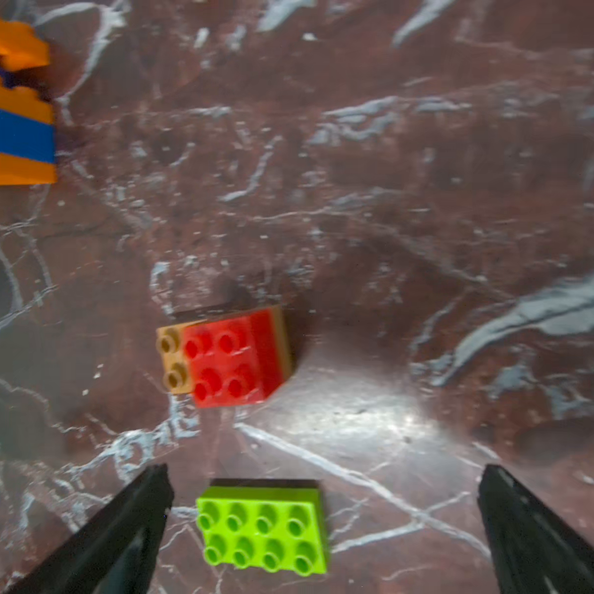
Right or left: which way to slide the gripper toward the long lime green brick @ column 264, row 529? Going by the photo, left.
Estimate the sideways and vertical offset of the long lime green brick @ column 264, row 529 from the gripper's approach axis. The gripper should go 1.1 inches left and 2.9 inches down.
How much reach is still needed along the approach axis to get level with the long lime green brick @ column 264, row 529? Looks like 1.2 inches.
